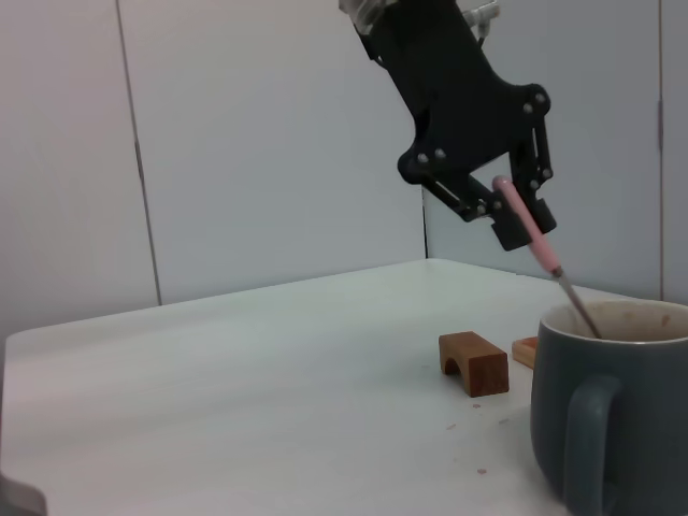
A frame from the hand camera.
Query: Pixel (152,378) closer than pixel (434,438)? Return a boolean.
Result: false
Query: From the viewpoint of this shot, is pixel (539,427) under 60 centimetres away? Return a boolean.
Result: true
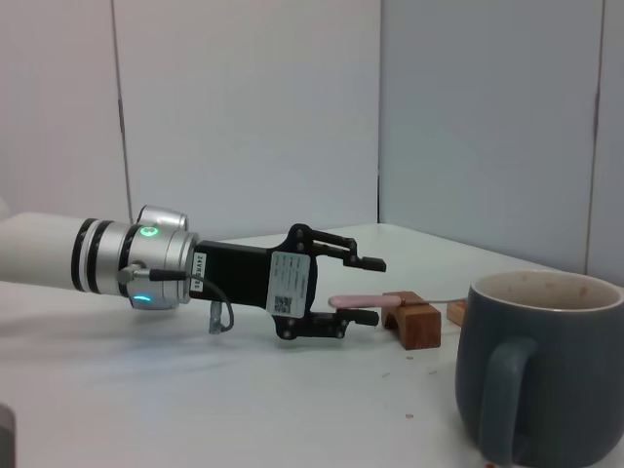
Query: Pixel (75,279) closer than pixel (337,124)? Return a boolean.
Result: true
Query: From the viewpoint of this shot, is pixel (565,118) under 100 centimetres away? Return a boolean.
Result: true
